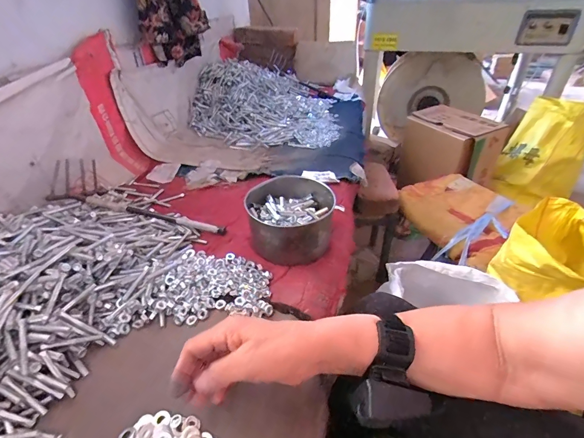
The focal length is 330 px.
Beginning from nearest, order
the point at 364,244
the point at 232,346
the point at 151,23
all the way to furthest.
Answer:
the point at 232,346 → the point at 151,23 → the point at 364,244

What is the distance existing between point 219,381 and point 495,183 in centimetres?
140.1

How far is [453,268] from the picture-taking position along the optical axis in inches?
23.33

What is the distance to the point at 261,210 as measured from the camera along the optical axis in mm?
531

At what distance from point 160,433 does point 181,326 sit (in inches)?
4.81

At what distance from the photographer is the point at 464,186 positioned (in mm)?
1030

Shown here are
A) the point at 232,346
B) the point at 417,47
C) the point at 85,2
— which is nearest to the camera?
the point at 232,346

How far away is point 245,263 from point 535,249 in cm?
44.3

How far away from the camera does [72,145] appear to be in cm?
61.9

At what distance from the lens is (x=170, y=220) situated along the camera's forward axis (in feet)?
1.905

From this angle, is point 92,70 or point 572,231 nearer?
point 572,231

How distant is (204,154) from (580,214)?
79.4 cm

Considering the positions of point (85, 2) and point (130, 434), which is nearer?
point (130, 434)

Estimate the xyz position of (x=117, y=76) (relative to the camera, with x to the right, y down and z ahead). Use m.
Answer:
(-0.388, -0.318, 0.727)

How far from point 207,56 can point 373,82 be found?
721 mm

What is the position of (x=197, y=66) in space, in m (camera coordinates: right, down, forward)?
(-0.309, -0.496, 1.062)

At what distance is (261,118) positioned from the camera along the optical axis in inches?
39.29

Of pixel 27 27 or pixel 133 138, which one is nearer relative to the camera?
pixel 27 27

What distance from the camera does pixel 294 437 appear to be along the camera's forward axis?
0.309 metres

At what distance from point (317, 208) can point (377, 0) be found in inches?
46.13

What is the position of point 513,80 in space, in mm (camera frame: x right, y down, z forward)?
(1112, -695, 1633)

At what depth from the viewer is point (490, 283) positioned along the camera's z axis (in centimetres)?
59.0

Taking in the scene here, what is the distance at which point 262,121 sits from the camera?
986mm
